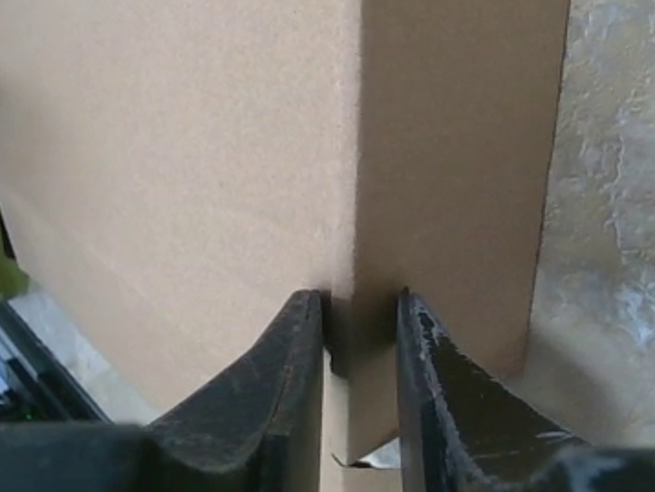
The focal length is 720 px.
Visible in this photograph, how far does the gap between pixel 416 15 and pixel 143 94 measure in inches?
3.51

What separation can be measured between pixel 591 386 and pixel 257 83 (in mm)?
108

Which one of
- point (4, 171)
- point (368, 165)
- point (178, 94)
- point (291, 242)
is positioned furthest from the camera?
point (4, 171)

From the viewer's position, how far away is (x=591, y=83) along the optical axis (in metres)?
0.153

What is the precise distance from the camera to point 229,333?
18.4 cm

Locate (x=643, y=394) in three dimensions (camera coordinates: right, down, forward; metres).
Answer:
(0.073, 0.034, 0.163)

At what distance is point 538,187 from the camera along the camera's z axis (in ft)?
0.548

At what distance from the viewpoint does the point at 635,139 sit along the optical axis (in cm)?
14.8

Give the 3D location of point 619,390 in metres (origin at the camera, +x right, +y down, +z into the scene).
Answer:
(0.069, 0.034, 0.168)

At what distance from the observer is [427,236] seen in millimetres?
145

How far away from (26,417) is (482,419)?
634 millimetres

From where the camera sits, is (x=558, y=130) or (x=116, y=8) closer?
(x=558, y=130)

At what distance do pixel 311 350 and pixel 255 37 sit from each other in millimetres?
65

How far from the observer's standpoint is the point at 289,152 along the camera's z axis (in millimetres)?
142

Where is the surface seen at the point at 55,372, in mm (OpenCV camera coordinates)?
(-217, 101, 592)

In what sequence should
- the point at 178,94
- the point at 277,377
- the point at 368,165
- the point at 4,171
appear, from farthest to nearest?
1. the point at 4,171
2. the point at 178,94
3. the point at 368,165
4. the point at 277,377

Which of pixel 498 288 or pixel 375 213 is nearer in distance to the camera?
pixel 375 213

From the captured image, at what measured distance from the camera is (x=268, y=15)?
0.443ft

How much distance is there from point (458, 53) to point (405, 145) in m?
0.020

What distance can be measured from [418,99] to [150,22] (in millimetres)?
78

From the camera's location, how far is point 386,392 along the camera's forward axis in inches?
6.09

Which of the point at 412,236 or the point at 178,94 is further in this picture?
the point at 178,94

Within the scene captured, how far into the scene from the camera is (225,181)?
0.541 ft
